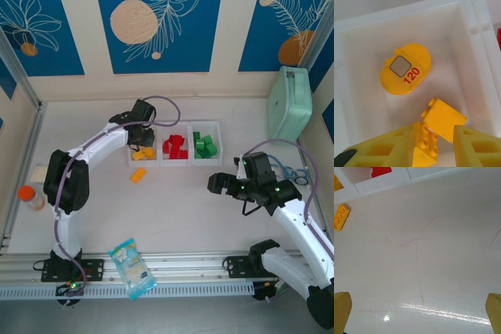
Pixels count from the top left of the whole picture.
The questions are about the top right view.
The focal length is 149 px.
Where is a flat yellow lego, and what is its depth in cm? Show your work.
Position in the image: (444, 119)
Edges: (435, 132), (451, 107)
Size in pixels = √((451 − 435)² + (132 − 107)²) = 30 px
Actual size ≈ 3.2 cm
Distance from the camera = focal length × actual size / size in pixels = 149 × 3.2 / 30 = 15.9 cm
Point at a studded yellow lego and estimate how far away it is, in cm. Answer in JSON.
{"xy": [425, 142], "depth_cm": 14.4}
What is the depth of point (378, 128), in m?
0.154
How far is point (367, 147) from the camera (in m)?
0.066
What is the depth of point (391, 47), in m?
0.180
